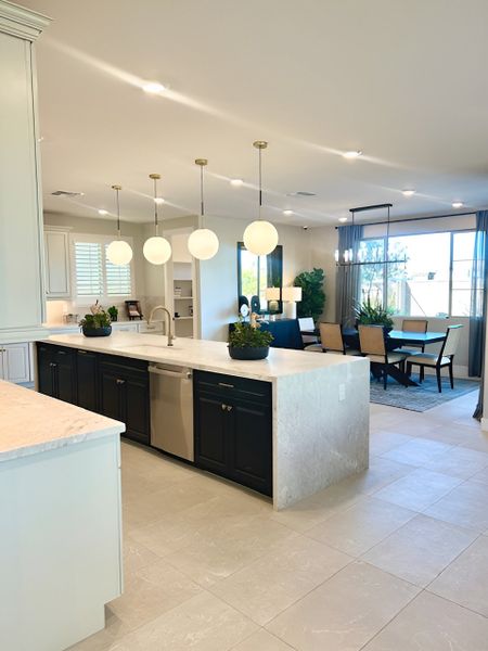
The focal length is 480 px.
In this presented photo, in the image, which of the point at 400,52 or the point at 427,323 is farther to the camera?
the point at 427,323

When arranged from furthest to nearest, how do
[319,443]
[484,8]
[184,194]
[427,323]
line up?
[427,323], [184,194], [319,443], [484,8]

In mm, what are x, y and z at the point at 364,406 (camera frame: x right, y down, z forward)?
(953, 637, 3781)

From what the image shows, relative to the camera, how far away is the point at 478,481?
3.62 m

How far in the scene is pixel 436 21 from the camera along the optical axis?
218 centimetres

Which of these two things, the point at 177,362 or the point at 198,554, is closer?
the point at 198,554

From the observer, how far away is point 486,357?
498 centimetres

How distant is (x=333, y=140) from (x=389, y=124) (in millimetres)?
511

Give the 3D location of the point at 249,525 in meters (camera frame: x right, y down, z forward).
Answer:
(0.04, 1.24, 2.96)

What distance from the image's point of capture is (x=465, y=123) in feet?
11.6

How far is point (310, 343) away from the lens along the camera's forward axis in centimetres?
855

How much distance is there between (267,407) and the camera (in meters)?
3.18

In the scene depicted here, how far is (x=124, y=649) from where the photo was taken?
1957mm

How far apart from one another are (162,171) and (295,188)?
5.53 ft

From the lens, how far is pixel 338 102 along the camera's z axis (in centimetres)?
312

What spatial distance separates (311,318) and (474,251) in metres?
3.10

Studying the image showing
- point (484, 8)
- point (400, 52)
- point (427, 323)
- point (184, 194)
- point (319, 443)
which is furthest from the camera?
point (427, 323)

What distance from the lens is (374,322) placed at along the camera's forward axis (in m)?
7.23

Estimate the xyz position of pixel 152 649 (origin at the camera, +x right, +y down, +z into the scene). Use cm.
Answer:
(-37, 131, 195)

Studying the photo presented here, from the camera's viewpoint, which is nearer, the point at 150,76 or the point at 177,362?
the point at 150,76

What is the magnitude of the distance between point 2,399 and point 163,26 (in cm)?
204

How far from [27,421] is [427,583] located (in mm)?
2071

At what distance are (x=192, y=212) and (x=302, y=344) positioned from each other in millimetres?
3034
